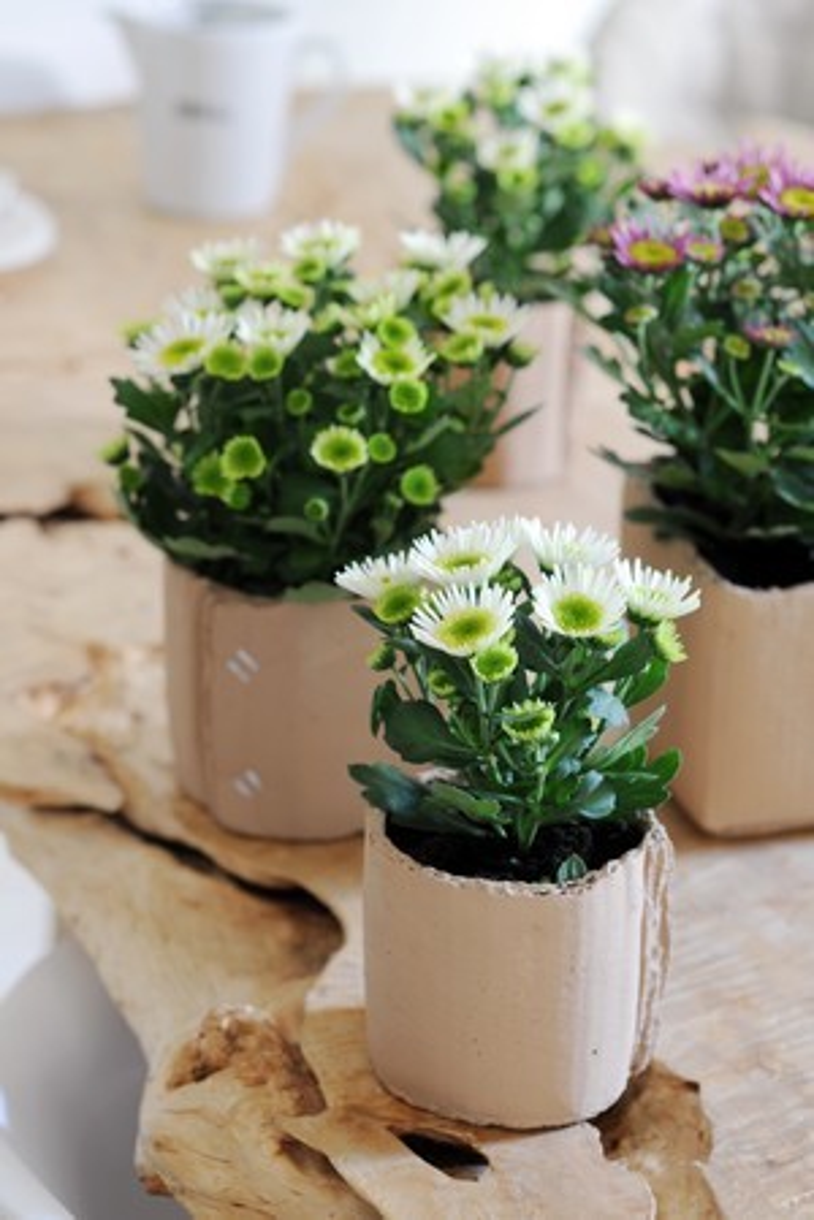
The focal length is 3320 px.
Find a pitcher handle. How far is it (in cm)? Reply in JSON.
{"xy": [326, 90], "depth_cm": 221.2}
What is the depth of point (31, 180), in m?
2.168
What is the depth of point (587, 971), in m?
1.150
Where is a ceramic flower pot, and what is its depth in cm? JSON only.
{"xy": [514, 985], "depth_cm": 114.5}
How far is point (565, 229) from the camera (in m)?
1.678
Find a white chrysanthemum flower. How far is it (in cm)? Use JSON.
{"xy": [465, 619], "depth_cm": 109.8}
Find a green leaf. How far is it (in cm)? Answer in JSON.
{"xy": [421, 736], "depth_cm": 113.8}
